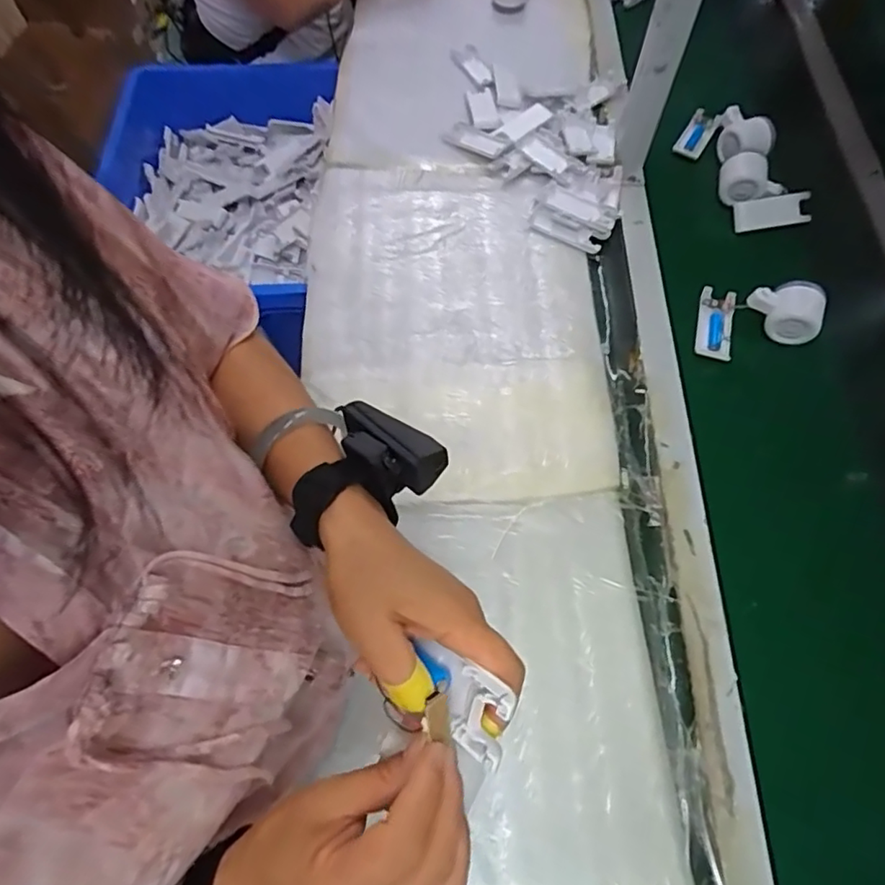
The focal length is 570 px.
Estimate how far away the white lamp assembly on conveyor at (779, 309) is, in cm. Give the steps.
Edge pixels: (696, 325), (824, 318)
Physical span ≈ 15.2 cm
Span in the image = √((824 − 696)² + (325 − 318)²) = 128 px
Depth = focal length × physical span ÷ span in the image = 570 × 15.2 ÷ 128 = 67.7 cm
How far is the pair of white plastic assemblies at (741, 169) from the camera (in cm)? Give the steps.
Edge pixels: (700, 108), (791, 225)
Physical span ≈ 20.6 cm
Span in the image = √((791 − 700)² + (225 − 108)²) = 148 px
Depth = focal length × physical span ÷ span in the image = 570 × 20.6 ÷ 148 = 79.3 cm
